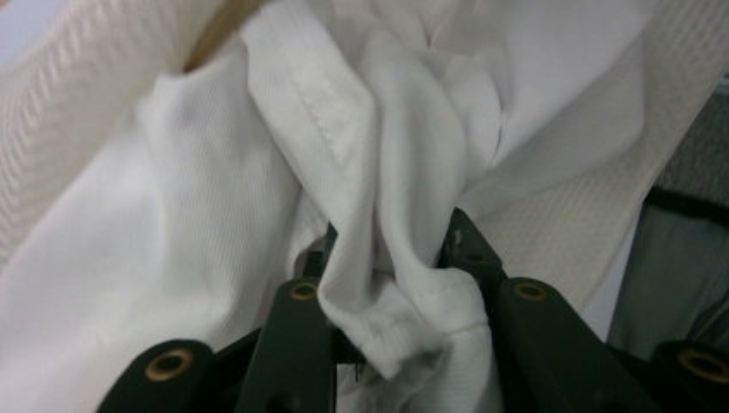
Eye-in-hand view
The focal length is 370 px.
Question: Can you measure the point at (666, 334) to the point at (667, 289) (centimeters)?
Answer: 2.6 cm

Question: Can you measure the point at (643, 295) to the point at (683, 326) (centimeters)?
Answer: 2.4 cm

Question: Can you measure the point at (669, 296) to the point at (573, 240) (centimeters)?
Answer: 14.8 cm

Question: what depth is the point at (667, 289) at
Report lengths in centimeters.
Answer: 22.4 cm

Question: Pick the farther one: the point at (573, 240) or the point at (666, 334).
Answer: the point at (666, 334)

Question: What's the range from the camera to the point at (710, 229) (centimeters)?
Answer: 23.5 cm

